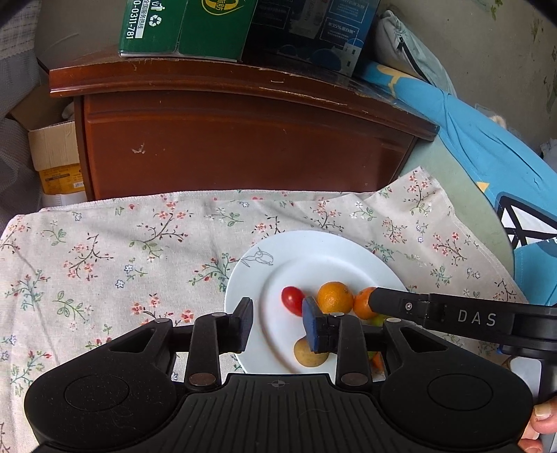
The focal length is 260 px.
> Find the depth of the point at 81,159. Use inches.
8.3 inches
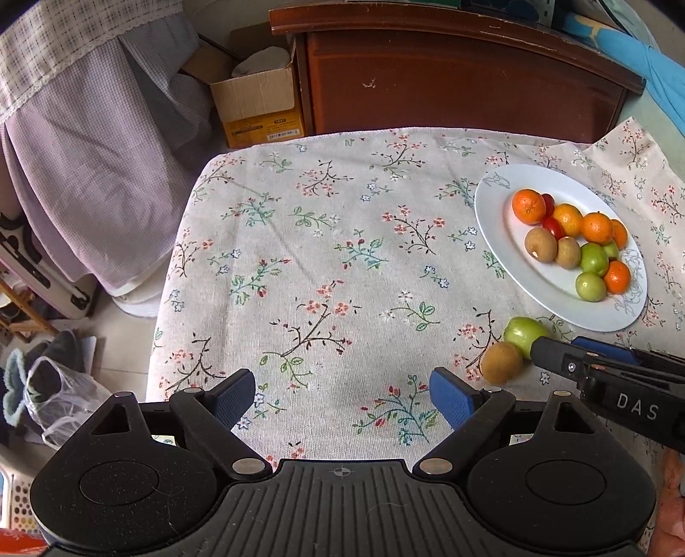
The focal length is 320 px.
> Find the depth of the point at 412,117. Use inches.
12.8 inches
